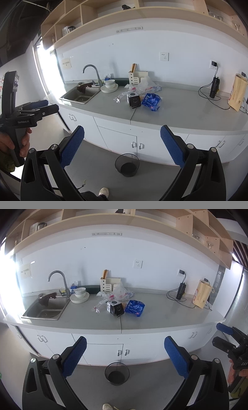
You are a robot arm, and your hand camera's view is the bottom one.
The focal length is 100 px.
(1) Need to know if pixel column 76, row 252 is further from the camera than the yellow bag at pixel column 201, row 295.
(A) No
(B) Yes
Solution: (A) No
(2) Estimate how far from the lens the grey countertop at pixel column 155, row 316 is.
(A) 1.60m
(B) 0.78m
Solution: (B) 0.78m
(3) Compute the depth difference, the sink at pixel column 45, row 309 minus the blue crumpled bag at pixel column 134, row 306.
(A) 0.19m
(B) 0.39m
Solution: (A) 0.19m
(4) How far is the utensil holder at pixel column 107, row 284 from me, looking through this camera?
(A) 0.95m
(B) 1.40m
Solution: (A) 0.95m
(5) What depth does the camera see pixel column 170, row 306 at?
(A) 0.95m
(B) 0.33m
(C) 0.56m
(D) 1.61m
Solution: (A) 0.95m
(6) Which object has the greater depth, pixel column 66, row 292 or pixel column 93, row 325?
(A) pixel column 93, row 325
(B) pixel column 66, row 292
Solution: (B) pixel column 66, row 292
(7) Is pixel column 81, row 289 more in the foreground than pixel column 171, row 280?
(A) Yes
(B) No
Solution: (A) Yes
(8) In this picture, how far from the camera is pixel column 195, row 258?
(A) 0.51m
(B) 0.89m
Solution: (B) 0.89m
